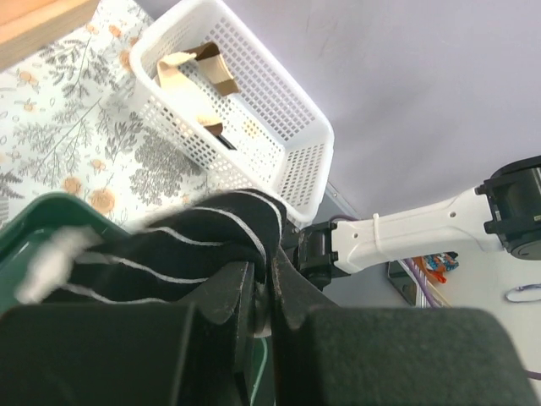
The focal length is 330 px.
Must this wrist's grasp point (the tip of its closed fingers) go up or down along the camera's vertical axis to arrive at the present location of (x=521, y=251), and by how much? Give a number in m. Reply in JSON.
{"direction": "down", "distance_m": 0.029}

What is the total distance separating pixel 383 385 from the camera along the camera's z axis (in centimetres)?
2.8

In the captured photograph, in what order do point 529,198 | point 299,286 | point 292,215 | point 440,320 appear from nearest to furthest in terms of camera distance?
point 440,320 < point 299,286 < point 529,198 < point 292,215

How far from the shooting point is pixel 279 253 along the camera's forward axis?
0.122 meters

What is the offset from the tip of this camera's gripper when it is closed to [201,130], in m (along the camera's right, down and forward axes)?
(-0.079, -0.115, 0.277)

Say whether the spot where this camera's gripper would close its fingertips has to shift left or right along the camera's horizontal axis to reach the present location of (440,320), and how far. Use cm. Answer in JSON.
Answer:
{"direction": "right", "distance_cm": 1.8}

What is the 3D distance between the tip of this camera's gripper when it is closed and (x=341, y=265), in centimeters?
32.4

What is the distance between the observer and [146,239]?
0.122m

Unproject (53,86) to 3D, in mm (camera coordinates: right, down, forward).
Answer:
(-270, -153, 420)

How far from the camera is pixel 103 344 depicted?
1.21 inches

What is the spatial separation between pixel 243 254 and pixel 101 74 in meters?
0.469

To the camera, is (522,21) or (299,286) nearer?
(299,286)

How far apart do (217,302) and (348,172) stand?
0.706 meters

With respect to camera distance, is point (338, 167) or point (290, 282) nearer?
point (290, 282)

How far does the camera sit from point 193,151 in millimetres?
497

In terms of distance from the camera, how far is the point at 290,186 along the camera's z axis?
2.011 ft

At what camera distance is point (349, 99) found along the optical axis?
0.616 meters

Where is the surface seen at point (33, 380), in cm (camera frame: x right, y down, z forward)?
(-2.0, 1.5, 2.9)

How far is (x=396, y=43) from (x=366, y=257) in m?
0.344

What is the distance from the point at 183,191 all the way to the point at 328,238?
0.227 m

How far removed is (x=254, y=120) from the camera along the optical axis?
0.665m

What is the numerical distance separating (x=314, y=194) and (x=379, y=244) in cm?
16.5

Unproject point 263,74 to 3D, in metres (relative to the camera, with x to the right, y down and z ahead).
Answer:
(-0.001, -0.243, 0.612)

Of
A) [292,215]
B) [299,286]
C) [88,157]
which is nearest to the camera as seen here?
[299,286]

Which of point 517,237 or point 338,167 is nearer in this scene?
point 517,237

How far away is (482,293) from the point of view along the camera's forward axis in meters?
2.204

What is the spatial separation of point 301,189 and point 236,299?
0.514 meters
